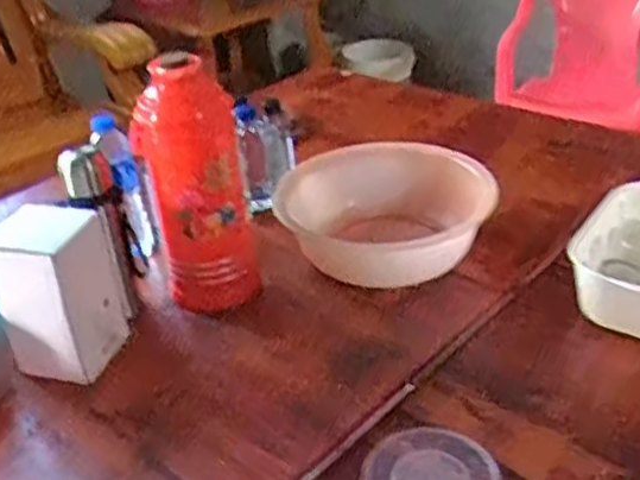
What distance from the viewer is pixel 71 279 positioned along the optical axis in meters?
0.98

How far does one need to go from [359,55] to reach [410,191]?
1459 mm

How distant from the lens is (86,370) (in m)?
1.01

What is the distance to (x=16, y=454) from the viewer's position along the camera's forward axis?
933 mm

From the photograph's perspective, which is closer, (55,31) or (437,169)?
(437,169)

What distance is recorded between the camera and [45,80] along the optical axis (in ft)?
8.20

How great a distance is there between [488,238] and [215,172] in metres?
0.41

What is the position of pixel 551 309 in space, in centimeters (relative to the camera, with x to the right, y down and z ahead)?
(30.5, 9.2, 104.7)

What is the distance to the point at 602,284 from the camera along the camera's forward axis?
0.98 m

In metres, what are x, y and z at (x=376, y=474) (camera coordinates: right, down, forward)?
(0.061, 0.249, 0.850)

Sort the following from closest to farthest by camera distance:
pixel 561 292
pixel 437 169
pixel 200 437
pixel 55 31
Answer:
pixel 200 437, pixel 561 292, pixel 437 169, pixel 55 31

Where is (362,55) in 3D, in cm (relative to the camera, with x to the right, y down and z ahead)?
(14.0, -60.3, 261.3)

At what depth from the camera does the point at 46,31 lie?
7.993 ft

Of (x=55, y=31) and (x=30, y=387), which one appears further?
(x=55, y=31)

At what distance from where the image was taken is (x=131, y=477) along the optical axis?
0.89 meters

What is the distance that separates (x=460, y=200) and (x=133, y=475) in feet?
2.06

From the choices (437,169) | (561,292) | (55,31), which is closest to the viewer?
(561,292)

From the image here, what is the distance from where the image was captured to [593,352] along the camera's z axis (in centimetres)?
106.4

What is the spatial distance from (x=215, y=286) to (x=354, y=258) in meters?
0.20

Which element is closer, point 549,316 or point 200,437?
point 200,437

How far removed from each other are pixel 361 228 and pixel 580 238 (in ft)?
1.06

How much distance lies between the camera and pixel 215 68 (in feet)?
8.65

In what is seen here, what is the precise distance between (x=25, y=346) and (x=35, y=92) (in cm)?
169.0
